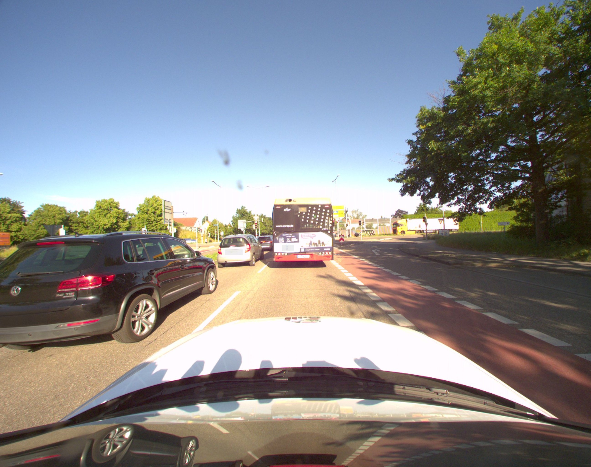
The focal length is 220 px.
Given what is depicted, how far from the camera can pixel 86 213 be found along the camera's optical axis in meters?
59.8

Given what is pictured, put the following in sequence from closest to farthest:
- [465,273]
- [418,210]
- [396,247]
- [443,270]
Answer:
[465,273] → [443,270] → [396,247] → [418,210]

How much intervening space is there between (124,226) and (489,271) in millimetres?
70301

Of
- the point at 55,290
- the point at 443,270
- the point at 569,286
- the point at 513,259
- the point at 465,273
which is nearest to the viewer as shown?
the point at 55,290

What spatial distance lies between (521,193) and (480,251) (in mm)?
7269

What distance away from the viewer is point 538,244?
11160 millimetres

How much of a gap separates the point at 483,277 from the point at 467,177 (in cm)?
662

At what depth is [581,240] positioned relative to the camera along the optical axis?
36.8 ft

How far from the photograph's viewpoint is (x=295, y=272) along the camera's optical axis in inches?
337

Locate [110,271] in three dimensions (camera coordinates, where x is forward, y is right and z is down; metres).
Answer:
(3.10, -2.65, 0.55)

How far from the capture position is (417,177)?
12568 mm

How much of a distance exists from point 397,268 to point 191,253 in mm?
7624

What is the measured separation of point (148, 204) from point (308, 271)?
6272 centimetres

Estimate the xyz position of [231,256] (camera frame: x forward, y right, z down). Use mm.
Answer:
(10478, -3211, 1140)

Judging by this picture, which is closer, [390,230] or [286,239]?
[286,239]

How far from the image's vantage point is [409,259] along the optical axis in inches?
474

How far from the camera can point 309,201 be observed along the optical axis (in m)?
9.21

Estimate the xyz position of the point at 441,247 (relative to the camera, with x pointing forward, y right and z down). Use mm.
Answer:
(16301, 10463, 1143)

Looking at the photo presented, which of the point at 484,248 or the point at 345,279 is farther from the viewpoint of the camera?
the point at 484,248

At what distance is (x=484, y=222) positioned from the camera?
2583 inches

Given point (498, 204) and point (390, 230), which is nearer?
point (498, 204)

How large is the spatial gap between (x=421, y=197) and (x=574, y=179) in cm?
908

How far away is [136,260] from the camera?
3.54 metres
